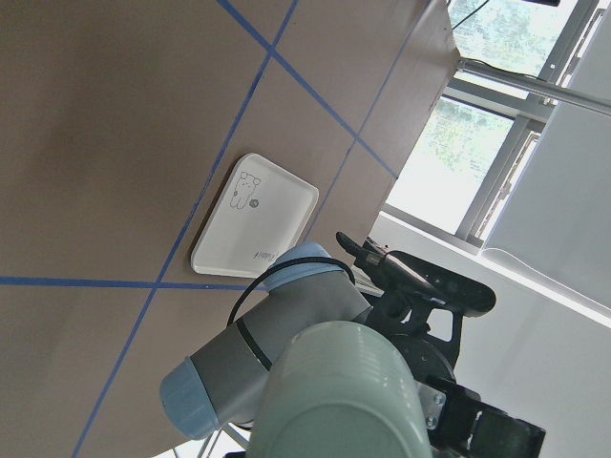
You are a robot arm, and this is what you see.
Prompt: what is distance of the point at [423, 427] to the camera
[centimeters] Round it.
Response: The point at [423, 427] sits about 18cm away.

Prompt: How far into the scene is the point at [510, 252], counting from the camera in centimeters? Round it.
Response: I'd estimate 200cm.

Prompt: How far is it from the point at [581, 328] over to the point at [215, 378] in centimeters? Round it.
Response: approx 183cm

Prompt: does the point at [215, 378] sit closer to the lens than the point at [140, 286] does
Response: Yes.

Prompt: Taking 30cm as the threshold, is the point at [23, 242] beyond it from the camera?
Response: Yes.

